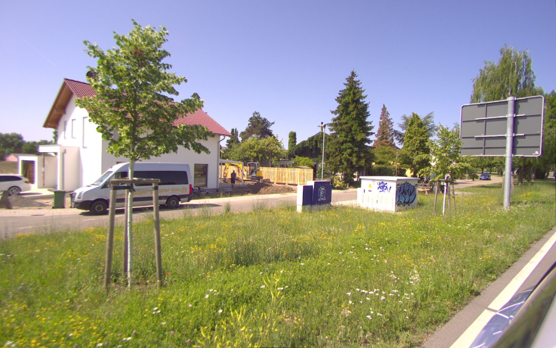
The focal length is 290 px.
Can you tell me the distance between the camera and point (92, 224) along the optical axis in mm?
11314

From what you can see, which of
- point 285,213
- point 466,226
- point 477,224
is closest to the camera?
point 466,226

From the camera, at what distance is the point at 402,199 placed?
16749 mm

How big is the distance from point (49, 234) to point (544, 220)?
14748mm

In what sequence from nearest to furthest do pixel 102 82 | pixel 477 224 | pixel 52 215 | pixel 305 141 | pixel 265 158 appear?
pixel 102 82 → pixel 477 224 → pixel 52 215 → pixel 265 158 → pixel 305 141

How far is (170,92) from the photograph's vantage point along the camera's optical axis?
4537 mm

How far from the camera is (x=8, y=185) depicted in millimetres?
19380

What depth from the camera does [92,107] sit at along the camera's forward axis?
461 centimetres

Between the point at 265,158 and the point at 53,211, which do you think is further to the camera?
the point at 265,158

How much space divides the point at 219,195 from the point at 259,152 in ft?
51.9

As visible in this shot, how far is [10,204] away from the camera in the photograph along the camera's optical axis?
15.7 metres

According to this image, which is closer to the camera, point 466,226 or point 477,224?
point 466,226

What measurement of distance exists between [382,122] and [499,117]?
128 feet

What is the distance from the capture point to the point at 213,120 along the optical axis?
1155 inches

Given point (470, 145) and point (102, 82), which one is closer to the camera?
point (102, 82)

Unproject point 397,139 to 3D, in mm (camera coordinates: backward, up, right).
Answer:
(-54354, 5682, 23352)

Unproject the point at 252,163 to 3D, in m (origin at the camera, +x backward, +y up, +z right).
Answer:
(-34.40, 0.82, -2.57)

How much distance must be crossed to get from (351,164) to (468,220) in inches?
1015

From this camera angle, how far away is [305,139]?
4209 centimetres

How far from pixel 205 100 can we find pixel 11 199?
18.9 meters

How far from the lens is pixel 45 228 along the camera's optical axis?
8946 millimetres

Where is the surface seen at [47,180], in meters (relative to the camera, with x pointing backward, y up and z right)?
(-24.51, -0.81, -19.31)

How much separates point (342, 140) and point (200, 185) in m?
17.0
